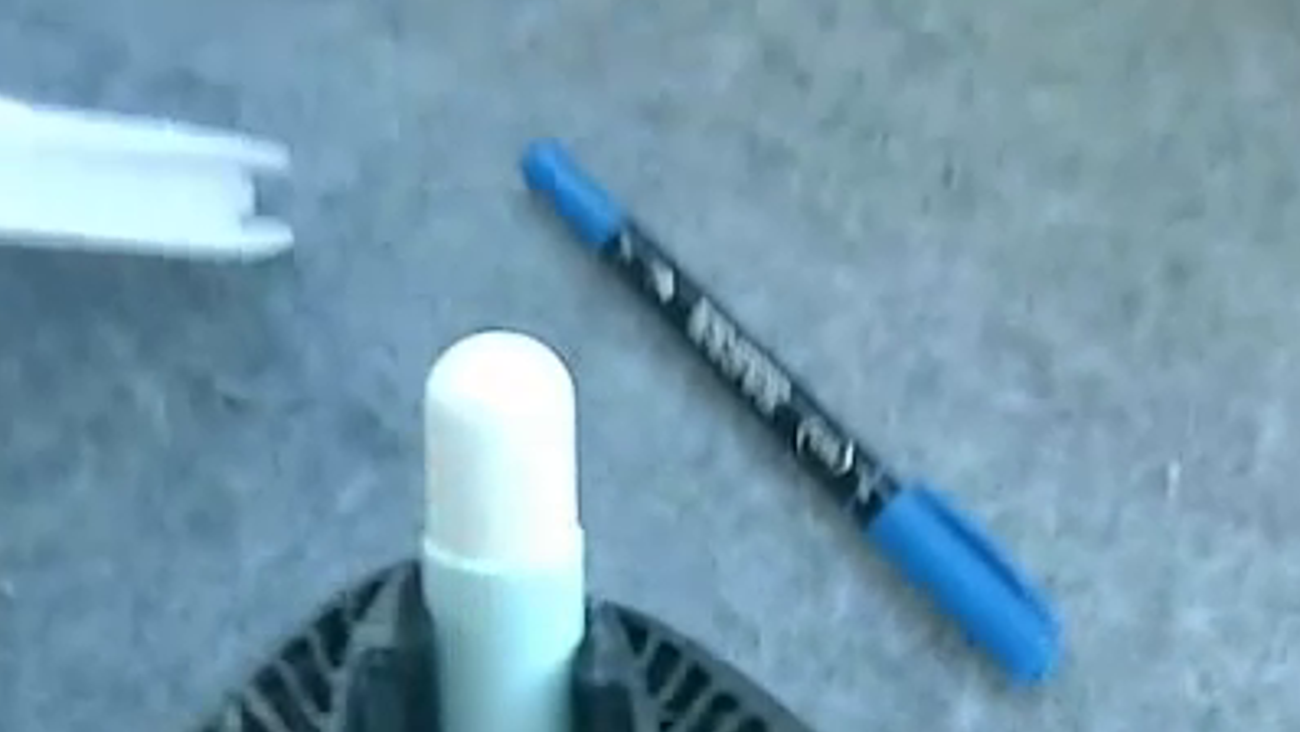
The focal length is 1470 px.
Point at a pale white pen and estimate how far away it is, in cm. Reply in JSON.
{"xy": [498, 547], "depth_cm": 12.1}
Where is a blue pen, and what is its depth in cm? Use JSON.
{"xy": [785, 406], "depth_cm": 28.1}
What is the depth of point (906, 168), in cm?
30.7
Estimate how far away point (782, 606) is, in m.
0.277
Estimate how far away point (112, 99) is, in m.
0.314
